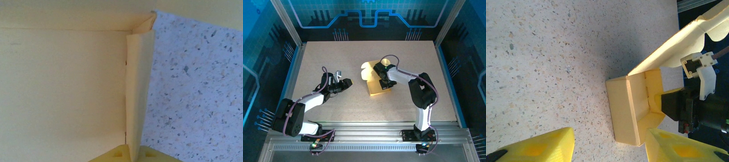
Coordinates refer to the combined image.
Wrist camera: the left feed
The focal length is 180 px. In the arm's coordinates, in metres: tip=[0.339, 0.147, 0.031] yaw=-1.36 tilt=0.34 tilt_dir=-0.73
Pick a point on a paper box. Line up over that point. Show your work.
Paper box: pixel (55, 92)
Spot straight below the gripper: (127, 139)
Offset right in the picture: about -0.038 m
Offset up in the picture: about 0.034 m
Picture right, in the arm's axes = (cos(yaw), sin(yaw)) = (cos(-1.36), sin(-1.36)) = (0.209, -0.978)
Picture up, in the arm's axes = (-sin(yaw), cos(yaw)) = (0.978, 0.209)
Move = offset right * picture right + offset up * picture up = -0.038 * (0.209, -0.978) + 0.034 * (0.978, 0.209) = (0.025, 0.044) m
Target = tip + move = (0.339, 0.147) + (0.025, 0.044) = (0.364, 0.191) m
Length of the move = sqrt(0.025^2 + 0.044^2) = 0.051 m
Already lined up (within 0.02 m)? 0.051 >= 0.02, so no
